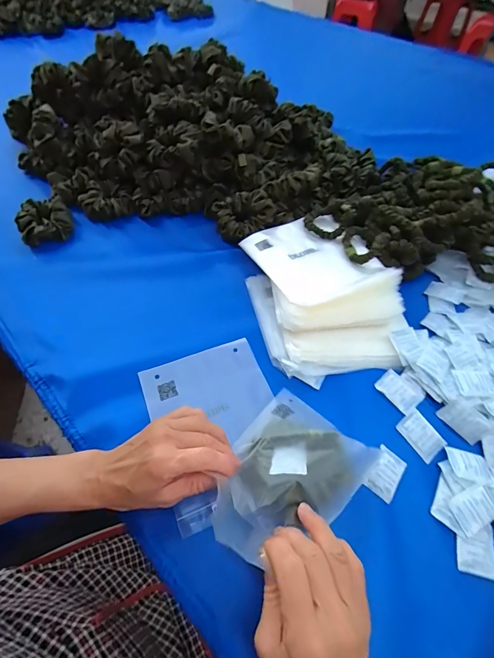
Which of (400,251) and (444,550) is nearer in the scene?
(444,550)

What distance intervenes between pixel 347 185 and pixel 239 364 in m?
0.364

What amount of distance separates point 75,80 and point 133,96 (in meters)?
0.108

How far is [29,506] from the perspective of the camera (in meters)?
0.279

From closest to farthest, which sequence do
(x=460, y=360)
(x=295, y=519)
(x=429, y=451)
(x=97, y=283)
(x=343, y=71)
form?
(x=295, y=519) < (x=429, y=451) < (x=460, y=360) < (x=97, y=283) < (x=343, y=71)

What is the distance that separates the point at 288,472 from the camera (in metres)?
0.290

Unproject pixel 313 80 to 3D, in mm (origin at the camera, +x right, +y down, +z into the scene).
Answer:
(294, -1099, 1452)

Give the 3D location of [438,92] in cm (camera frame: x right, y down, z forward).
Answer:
(75.8, -93.5, 130.0)

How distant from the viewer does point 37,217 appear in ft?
1.671

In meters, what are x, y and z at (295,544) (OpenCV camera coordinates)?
(0.035, 0.155, 0.236)

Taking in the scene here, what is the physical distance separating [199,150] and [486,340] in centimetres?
49.9

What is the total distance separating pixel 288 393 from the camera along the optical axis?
0.382 metres

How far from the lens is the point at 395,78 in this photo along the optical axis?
4.432ft

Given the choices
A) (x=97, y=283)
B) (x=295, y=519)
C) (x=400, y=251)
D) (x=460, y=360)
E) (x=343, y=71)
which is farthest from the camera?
(x=343, y=71)

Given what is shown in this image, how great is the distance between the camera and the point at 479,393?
36.6 cm

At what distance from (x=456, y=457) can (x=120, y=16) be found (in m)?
1.814

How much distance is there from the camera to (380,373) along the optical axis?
1.296 feet

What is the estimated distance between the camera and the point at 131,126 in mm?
538

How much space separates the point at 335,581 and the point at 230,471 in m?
0.112

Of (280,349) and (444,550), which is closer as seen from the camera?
(444,550)

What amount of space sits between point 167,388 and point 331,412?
19.0cm

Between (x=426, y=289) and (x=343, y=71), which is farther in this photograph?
(x=343, y=71)

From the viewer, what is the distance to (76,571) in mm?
393
